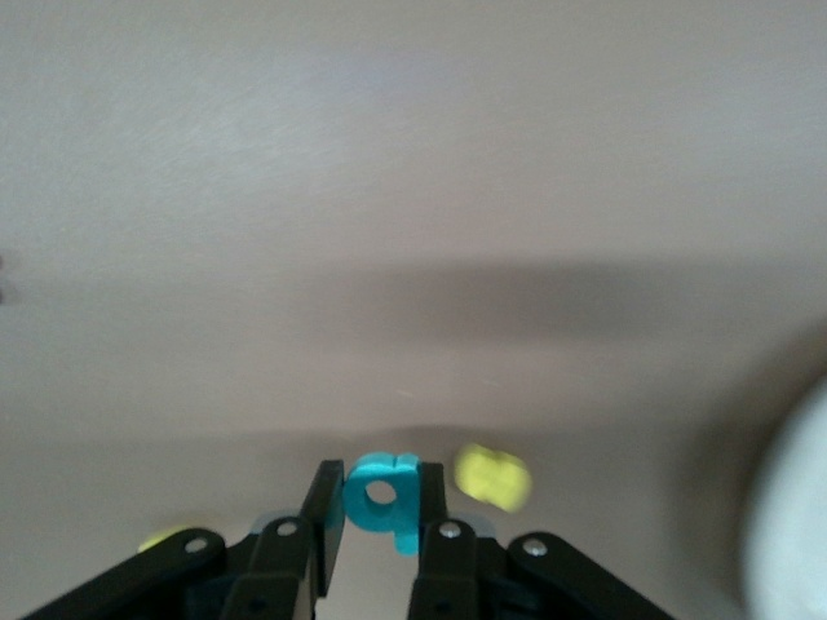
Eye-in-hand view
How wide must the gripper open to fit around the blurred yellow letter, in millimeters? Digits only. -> 22
